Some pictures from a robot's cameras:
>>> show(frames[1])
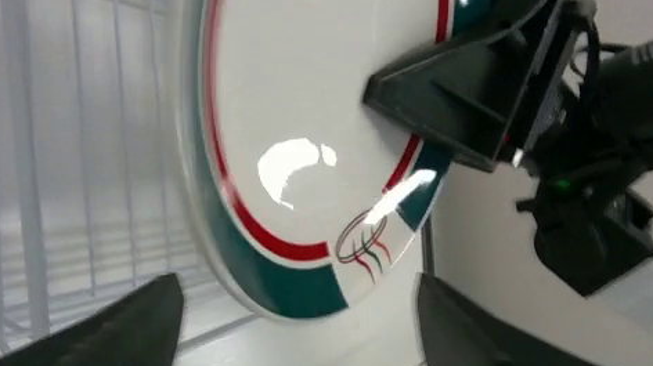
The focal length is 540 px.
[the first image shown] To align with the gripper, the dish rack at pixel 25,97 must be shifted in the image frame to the right.
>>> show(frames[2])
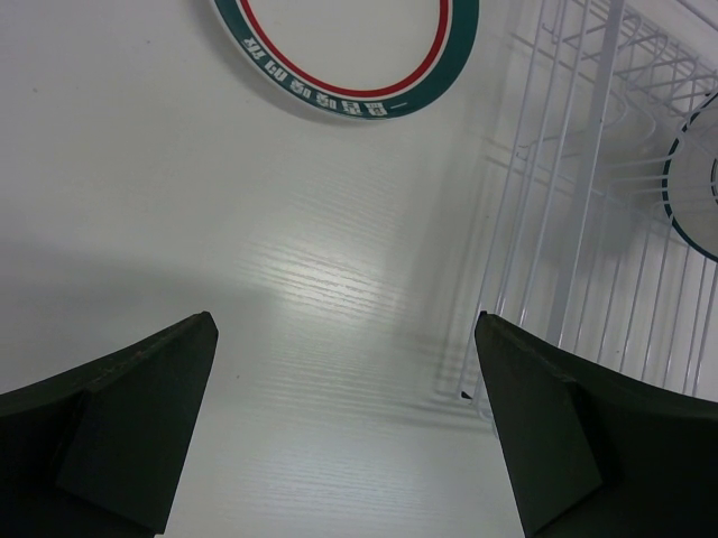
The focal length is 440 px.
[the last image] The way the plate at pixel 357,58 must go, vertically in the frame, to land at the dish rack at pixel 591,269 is down.
